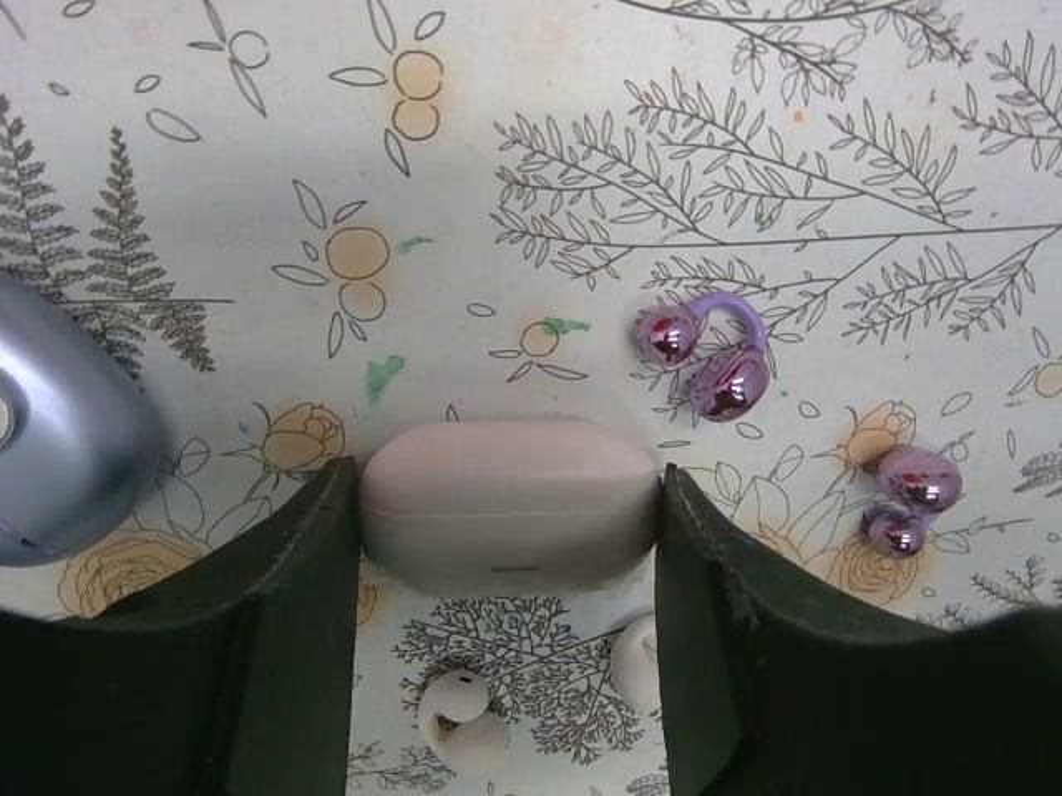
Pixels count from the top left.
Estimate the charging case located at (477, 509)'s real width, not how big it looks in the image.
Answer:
1.4 inches
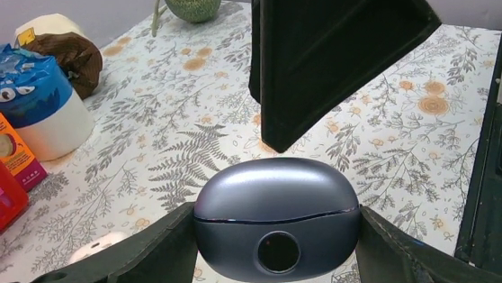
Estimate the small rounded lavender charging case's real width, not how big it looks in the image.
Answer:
2.4 inches
